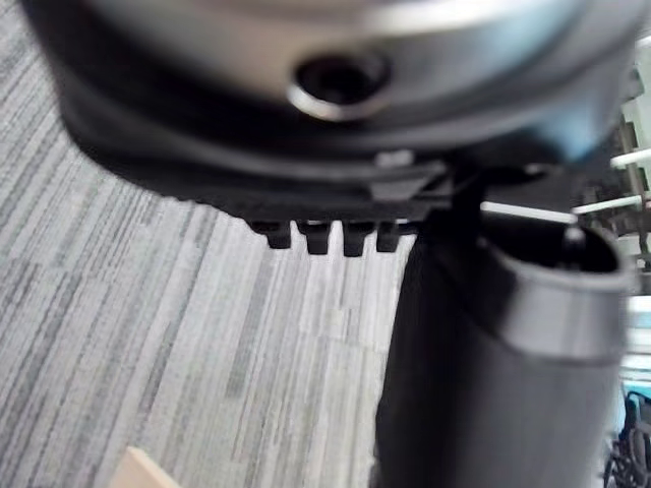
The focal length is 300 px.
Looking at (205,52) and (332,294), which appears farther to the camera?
(332,294)

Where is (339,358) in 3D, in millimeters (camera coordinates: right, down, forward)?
(3, 205, 649)

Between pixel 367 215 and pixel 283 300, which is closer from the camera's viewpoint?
pixel 367 215

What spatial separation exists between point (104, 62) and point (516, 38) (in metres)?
0.05

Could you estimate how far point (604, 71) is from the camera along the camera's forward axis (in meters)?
0.04

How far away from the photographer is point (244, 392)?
0.49 meters

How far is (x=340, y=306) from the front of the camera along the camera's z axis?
2.177 ft

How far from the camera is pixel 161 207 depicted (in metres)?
0.42

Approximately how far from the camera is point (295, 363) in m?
0.56

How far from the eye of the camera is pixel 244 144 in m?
0.05

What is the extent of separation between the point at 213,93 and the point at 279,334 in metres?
0.53

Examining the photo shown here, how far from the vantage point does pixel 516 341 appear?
4.3cm

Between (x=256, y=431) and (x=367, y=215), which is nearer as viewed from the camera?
(x=367, y=215)

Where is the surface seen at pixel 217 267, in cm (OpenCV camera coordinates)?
(-18.9, 0.7, 47.3)

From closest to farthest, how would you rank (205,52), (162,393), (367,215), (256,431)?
(205,52), (367,215), (162,393), (256,431)

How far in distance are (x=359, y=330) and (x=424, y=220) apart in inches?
26.13

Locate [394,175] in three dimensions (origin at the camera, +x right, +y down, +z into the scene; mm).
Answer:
(10, -15, 53)

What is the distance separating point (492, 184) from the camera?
0.05m

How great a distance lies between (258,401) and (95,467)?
21.6cm

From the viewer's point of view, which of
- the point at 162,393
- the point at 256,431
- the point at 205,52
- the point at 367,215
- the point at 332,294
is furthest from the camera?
the point at 332,294

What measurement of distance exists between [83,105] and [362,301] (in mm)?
695

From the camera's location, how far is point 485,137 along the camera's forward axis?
47 millimetres
